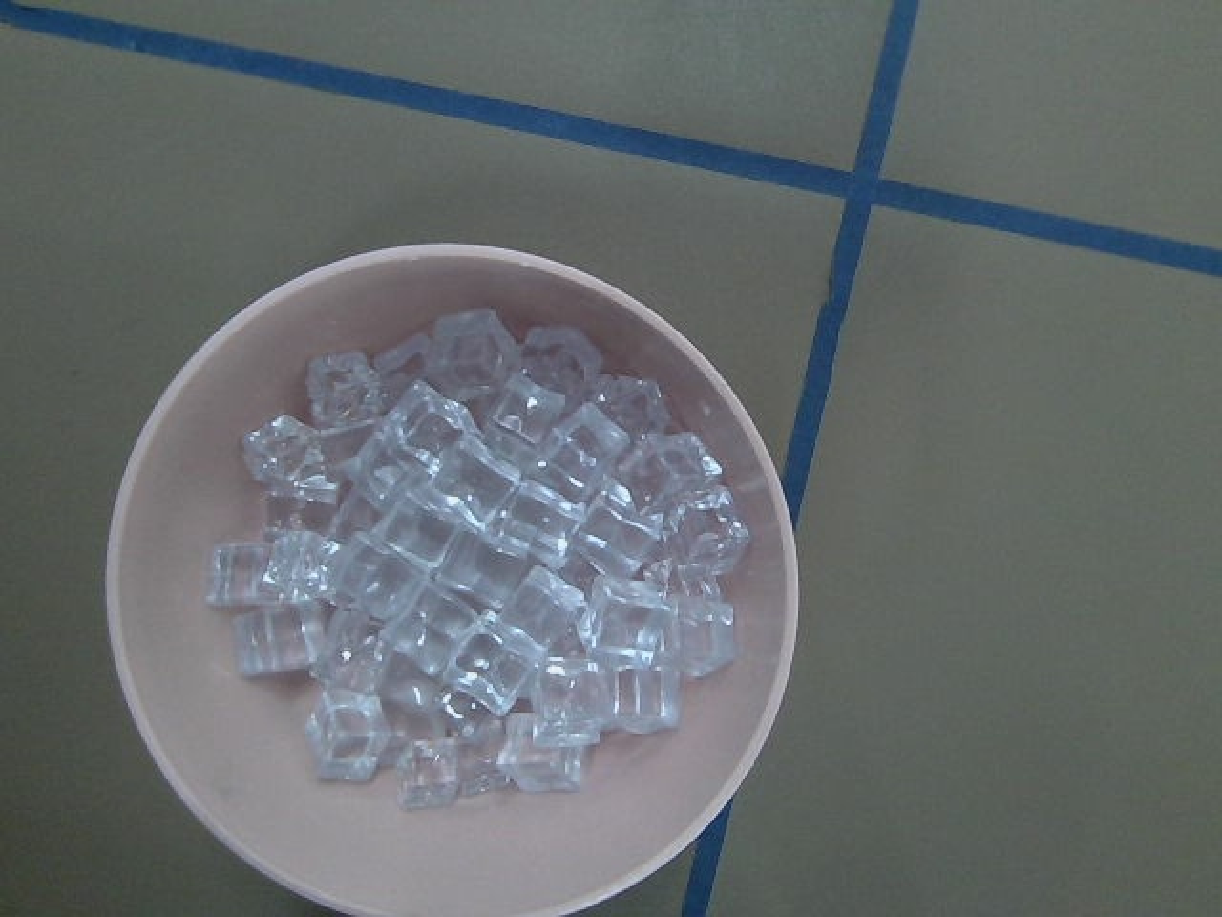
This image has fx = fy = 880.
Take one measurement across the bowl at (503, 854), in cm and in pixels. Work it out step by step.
Real size ≈ 20.0 cm
Edge pixels: (107, 580), (797, 580)
Size in the image = 797 − 107 = 690 px
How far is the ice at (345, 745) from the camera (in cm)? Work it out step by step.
Real size ≈ 2.9 cm
Edge pixels: (343, 778), (350, 692)
Size in the image = √((350 − 343)² + (778 − 692)²) = 86 px
Distance = focal length × real size / size in the image = 880 × 2.9 / 86 = 29.7 cm
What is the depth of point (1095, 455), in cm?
34.1
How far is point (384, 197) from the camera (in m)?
0.346
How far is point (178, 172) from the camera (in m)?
0.348
